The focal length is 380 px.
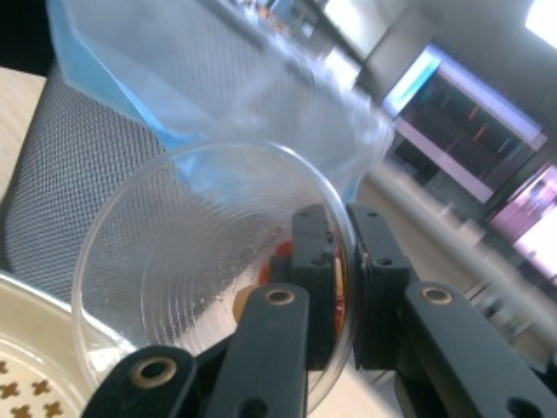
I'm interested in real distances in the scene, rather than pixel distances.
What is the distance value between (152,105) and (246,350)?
0.491ft

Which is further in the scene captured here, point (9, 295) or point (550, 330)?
point (550, 330)

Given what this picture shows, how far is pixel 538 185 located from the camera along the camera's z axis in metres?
1.591

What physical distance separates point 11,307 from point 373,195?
1.473m

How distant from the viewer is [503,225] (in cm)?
166.6

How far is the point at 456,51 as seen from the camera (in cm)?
230.6

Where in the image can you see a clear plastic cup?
(209, 262)

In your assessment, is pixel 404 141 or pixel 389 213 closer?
pixel 389 213

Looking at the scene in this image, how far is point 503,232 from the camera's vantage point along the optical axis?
166.8cm

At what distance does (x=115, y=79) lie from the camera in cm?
17.2

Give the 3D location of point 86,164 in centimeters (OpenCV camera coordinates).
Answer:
(-11.0, -2.5, 22.2)

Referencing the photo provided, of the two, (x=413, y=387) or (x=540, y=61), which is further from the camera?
(x=540, y=61)

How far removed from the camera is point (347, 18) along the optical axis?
2419mm

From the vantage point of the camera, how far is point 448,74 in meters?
1.720

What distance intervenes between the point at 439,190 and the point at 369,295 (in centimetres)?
188.9

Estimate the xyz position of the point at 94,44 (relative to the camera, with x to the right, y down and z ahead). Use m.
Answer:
(-0.079, -0.071, 0.167)

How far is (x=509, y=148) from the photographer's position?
1637 millimetres

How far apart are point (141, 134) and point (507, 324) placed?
61.31 inches
